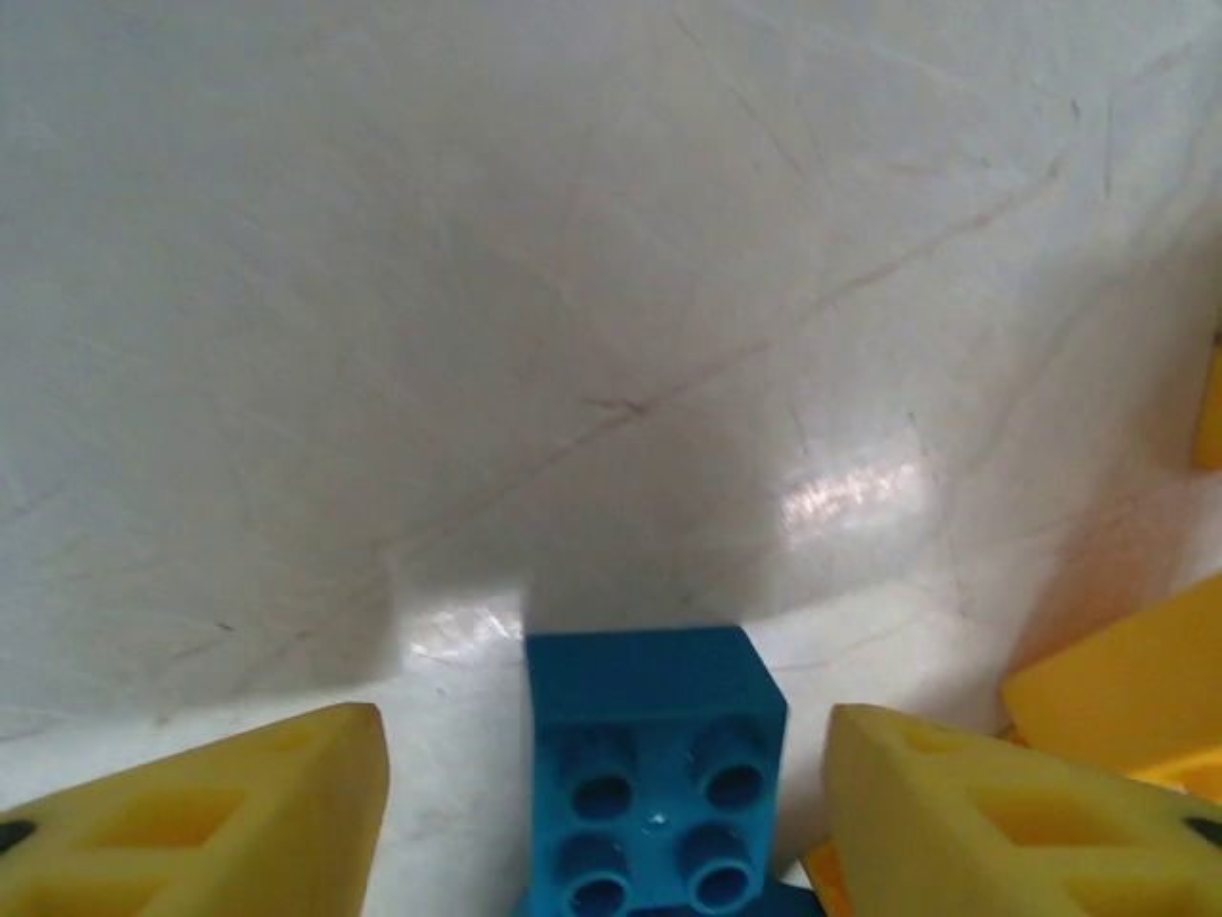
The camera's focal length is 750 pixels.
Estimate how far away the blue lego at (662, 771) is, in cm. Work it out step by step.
True size ≈ 3.1 cm
Opposite edges: (531, 771), (778, 771)
Size in the image = 778 − 531 = 247 px
Depth = focal length × true size ÷ size in the image = 750 × 3.1 ÷ 247 = 9.4 cm
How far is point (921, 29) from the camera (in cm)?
8.5
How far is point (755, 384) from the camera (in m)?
0.10
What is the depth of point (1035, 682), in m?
0.11
